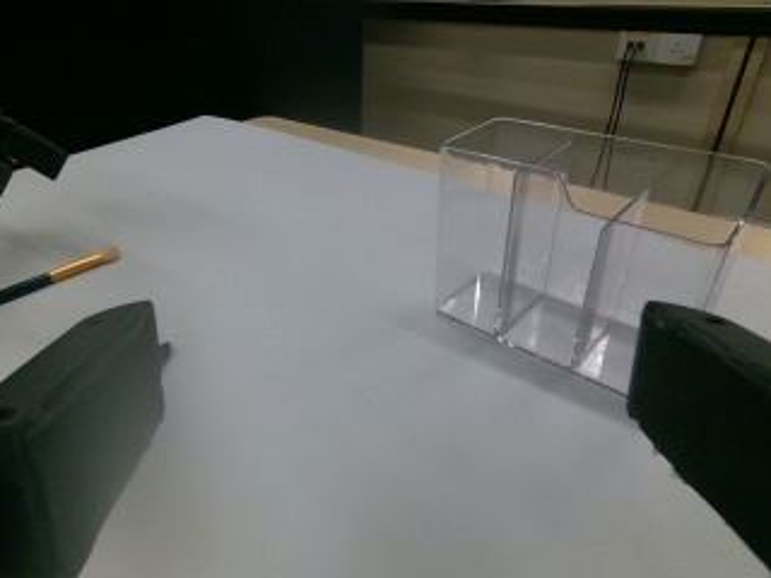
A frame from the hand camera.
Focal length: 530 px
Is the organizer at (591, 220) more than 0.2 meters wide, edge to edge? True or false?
False.
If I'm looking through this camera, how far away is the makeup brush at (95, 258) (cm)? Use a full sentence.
From the viewpoint of this photo, the makeup brush at (95, 258) is 37 centimeters away.
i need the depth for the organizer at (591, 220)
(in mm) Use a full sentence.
Seen from the camera, the organizer at (591, 220) lies at a depth of 215 millimeters.
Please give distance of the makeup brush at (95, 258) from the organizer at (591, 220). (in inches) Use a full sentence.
The estimated distance from the organizer at (591, 220) to the makeup brush at (95, 258) is 13 inches.
